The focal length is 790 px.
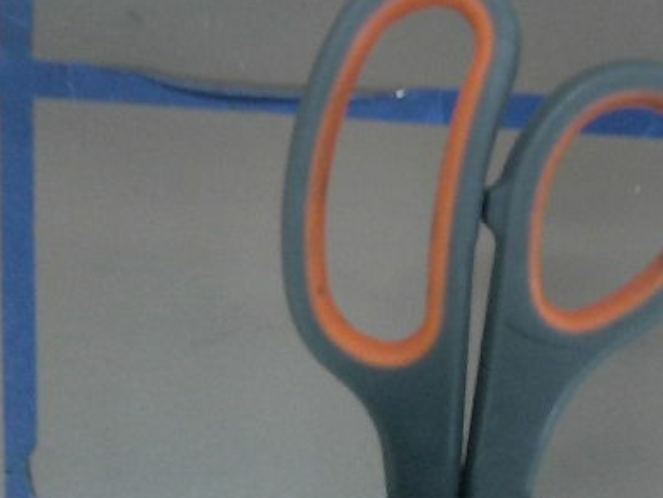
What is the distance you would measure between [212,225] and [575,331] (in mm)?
122

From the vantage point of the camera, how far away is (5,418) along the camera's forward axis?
0.24 m

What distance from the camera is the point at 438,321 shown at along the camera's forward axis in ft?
0.46

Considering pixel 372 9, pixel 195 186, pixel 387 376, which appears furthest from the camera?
pixel 195 186

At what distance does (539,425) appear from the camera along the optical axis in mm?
139

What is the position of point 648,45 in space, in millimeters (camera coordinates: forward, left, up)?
(214, -88, 57)

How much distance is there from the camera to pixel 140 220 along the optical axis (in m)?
0.23

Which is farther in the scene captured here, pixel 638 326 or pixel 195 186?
pixel 195 186

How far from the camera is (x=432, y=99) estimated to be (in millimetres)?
220

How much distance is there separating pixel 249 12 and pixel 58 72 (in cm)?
5.5

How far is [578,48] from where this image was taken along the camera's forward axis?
21.6cm

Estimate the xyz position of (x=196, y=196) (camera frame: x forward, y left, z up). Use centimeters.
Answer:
(22.9, 3.8, 1.5)

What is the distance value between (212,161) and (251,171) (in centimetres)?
1.1

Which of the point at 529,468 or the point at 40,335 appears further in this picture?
the point at 40,335

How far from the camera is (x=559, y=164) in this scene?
220mm

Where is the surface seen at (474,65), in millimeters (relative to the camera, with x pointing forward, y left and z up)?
(203, -37, 47)

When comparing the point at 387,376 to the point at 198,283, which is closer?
the point at 387,376

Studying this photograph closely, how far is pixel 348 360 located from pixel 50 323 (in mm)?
126

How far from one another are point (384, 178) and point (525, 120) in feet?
0.14

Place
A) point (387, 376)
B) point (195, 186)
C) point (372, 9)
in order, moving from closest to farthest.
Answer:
point (387, 376), point (372, 9), point (195, 186)

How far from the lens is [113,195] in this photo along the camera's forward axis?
0.23 metres

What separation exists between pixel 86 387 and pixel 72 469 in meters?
0.03

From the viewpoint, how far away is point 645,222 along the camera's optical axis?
22.1cm
